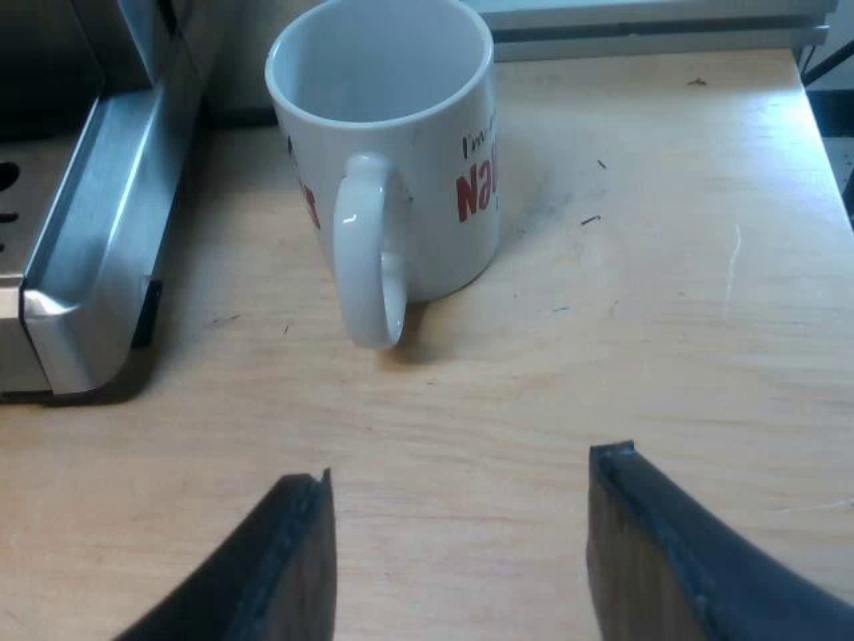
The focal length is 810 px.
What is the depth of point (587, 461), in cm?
29.1
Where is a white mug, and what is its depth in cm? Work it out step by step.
Location: (380, 83)
Edges: (303, 192), (494, 129)
Size in pixels = √((494 − 303)² + (192 − 129)²) = 201 px
Real size ≈ 7.5 cm
Depth = focal length × real size ÷ size in pixels = 810 × 7.5 ÷ 201 = 30.2 cm
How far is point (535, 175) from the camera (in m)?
0.382
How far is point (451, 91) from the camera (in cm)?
32.0
